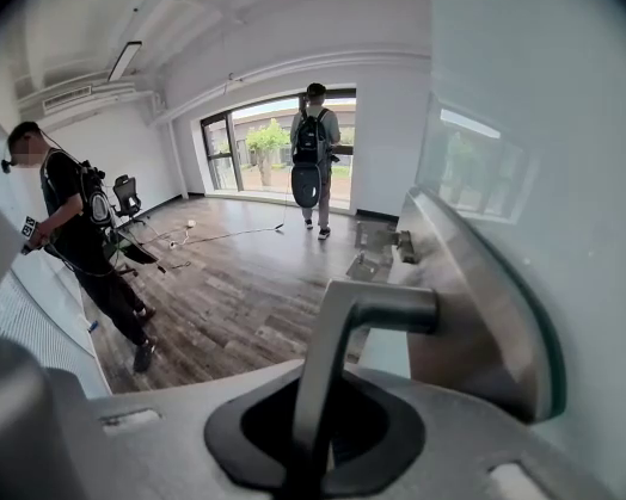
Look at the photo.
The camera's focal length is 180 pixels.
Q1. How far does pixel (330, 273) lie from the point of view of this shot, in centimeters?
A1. 153.8 centimeters

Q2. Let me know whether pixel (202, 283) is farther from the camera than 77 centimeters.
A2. yes

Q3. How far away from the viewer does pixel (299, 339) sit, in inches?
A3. 40.6 inches

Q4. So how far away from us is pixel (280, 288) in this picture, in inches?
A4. 55.3 inches

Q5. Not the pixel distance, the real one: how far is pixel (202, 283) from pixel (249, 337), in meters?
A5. 0.749 meters

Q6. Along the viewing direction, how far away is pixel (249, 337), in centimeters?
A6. 104.0 centimeters

